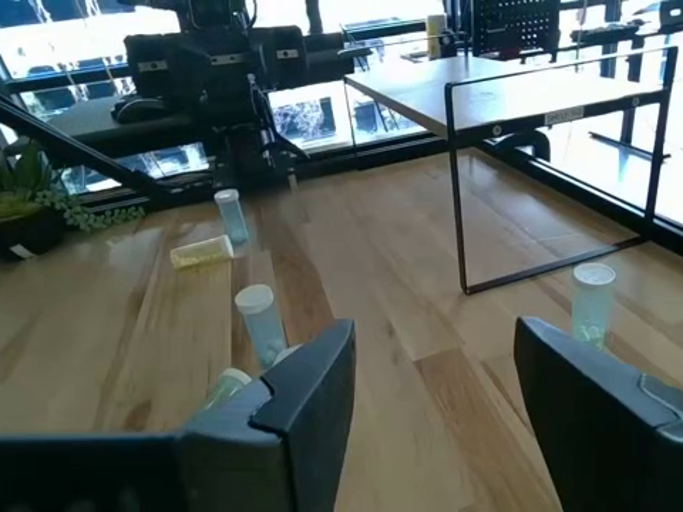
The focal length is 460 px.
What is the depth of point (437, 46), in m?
2.437
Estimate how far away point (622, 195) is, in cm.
51.4
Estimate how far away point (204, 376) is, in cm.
35.5
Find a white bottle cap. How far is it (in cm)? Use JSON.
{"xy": [255, 297], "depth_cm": 33.2}
